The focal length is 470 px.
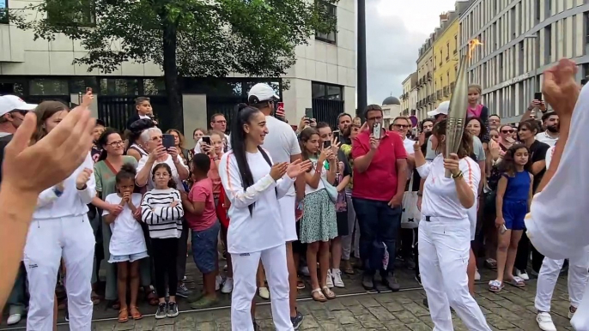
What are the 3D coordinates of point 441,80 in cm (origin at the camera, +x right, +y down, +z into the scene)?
(2164, -1256, 6931)

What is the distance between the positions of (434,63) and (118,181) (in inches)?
2972

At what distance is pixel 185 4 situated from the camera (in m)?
9.85

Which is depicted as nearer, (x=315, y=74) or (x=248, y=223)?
(x=248, y=223)

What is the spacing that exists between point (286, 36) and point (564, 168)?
11.2 metres

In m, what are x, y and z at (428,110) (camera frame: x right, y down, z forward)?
(21.59, -8.95, 76.25)

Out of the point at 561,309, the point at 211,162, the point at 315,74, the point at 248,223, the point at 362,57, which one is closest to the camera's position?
the point at 248,223

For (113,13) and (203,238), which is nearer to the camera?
(203,238)

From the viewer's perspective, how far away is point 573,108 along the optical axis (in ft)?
5.12

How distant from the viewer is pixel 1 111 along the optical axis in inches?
164

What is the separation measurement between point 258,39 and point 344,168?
6333 mm

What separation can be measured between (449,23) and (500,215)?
6748 cm

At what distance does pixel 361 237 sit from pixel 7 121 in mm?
4161

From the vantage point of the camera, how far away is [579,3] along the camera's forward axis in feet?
119

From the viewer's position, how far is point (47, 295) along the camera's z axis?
3.59 meters

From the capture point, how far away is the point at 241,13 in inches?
419

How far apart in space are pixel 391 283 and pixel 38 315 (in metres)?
3.98

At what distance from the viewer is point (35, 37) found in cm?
1229

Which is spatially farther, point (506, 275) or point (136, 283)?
point (506, 275)

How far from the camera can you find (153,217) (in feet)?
16.5

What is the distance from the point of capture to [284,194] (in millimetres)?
4023

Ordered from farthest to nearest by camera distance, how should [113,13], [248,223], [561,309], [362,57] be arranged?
[113,13] → [362,57] → [561,309] → [248,223]

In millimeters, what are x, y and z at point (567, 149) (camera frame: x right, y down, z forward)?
(844, -49, 1456)
